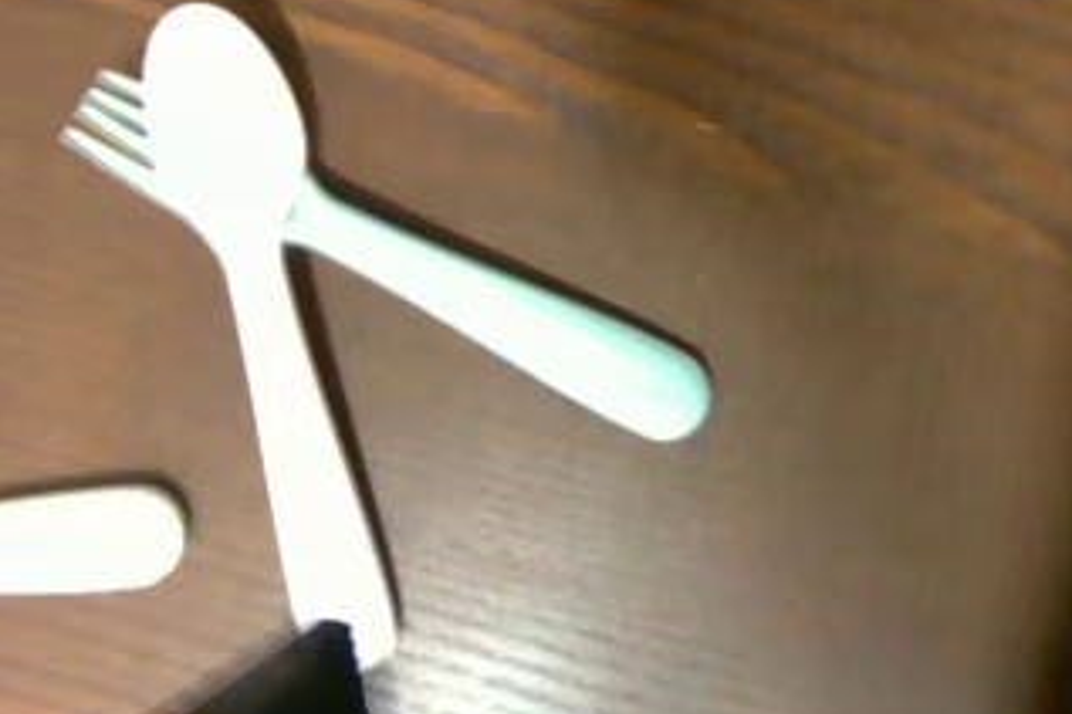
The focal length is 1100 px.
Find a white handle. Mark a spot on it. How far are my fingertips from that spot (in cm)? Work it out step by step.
Where the fingertips would meet: pixel (693, 679), depth ≈ 9.5 cm
White handle: pixel (617, 370), depth ≈ 26.8 cm
Ahead = object depth - fingertip depth = 26.8 - 9.5 = 17.3 cm
Right of the fingertips ≈ -2.0 cm
Down from the fingertips ≈ -1.4 cm
Distance = √(ahead² + right² + down²) = √(17.3² + (-2.0)² + (-1.4)²) = 17.5 cm
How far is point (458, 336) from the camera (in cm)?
27.0
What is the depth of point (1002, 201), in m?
0.28
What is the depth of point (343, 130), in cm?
26.8
